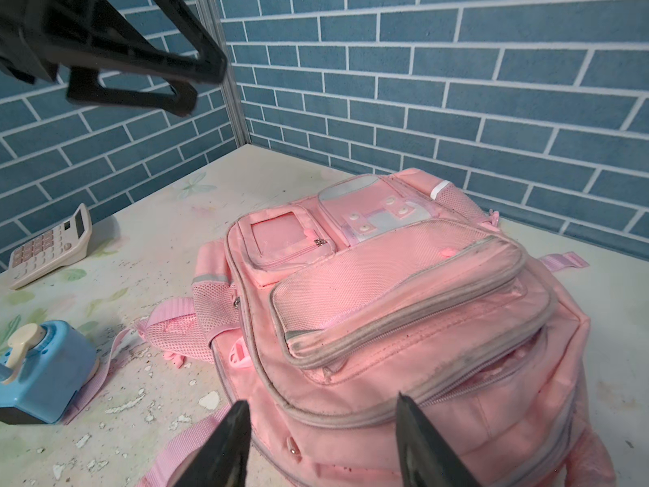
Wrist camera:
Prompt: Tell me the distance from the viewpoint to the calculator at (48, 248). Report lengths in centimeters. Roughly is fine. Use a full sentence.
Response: Looking through the camera, the calculator at (48, 248) is about 47 centimetres away.

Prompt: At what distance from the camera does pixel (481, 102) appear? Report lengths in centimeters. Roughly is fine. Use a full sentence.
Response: From where the picture was taken, pixel (481, 102) is about 42 centimetres away.

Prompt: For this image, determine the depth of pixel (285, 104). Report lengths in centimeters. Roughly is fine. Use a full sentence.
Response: The picture puts pixel (285, 104) at a depth of 68 centimetres.

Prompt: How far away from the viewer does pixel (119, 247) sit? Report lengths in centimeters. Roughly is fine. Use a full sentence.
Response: In camera coordinates, pixel (119, 247) has a depth of 49 centimetres.

